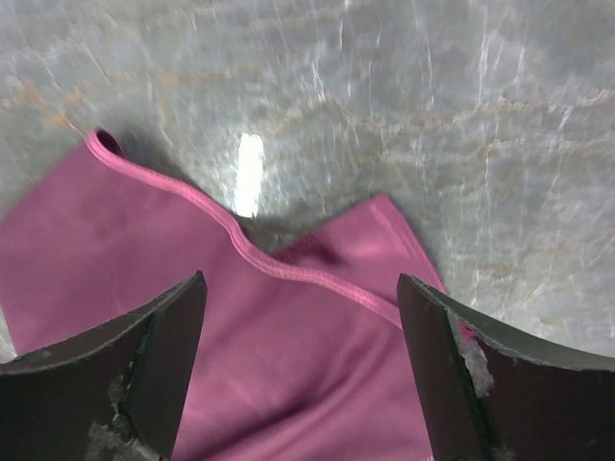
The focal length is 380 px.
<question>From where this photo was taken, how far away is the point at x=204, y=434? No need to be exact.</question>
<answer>0.23 meters.</answer>
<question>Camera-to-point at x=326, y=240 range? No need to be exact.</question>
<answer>0.20 meters.</answer>
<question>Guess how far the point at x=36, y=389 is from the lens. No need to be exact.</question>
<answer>0.06 meters.</answer>
